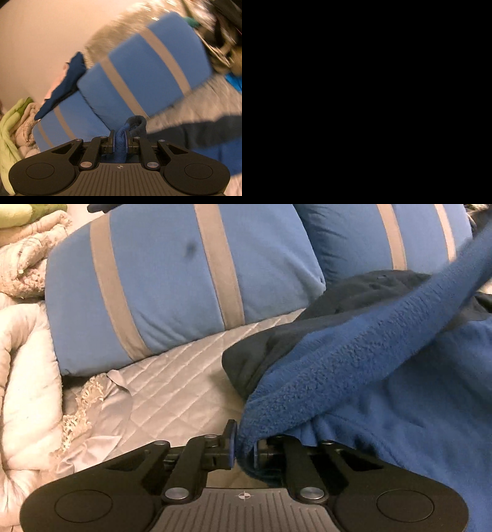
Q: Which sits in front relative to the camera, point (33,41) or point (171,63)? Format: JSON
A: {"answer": "point (171,63)"}
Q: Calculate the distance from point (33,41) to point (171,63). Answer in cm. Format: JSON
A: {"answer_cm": 100.3}
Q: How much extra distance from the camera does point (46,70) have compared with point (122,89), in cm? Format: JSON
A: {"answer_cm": 29.9}
